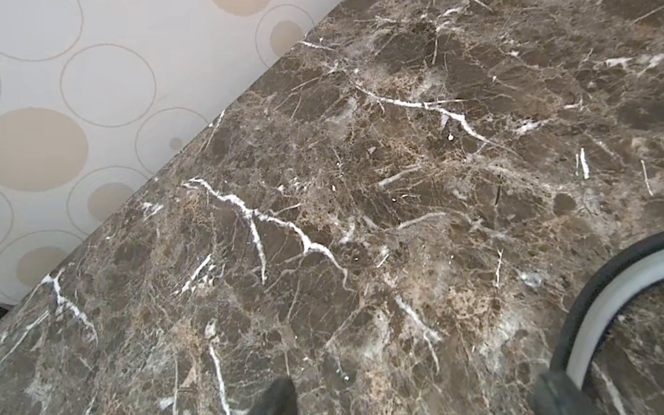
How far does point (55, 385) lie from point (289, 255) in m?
0.26

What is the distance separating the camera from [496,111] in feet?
1.18

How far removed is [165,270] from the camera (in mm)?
504

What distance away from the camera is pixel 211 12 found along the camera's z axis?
25.38 inches

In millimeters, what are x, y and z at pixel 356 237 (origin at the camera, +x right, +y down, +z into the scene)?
(24, 22, 377)

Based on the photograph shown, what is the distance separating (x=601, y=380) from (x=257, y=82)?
1.794ft

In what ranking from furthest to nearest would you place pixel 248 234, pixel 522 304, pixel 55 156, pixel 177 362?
pixel 55 156 → pixel 248 234 → pixel 177 362 → pixel 522 304

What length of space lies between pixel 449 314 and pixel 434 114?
0.18 meters

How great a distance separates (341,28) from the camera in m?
0.60

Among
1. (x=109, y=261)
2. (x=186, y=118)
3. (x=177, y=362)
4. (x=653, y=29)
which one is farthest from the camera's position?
(x=186, y=118)

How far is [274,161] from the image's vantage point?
1.655 feet

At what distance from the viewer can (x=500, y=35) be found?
0.41 m

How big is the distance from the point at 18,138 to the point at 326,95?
1.259ft

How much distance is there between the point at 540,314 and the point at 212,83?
22.78 inches

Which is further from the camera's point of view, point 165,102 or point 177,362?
point 165,102

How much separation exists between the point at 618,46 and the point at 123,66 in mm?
599

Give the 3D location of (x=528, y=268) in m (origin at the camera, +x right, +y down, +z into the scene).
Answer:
(0.129, 0.037, 0.275)

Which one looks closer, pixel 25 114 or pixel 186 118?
pixel 25 114

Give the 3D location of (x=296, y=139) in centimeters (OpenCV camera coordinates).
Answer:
(-3.6, -7.4, 50.4)

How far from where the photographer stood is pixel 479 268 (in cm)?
29.6

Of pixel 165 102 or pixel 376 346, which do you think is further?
pixel 165 102

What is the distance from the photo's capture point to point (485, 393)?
256mm

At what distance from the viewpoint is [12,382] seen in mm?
545
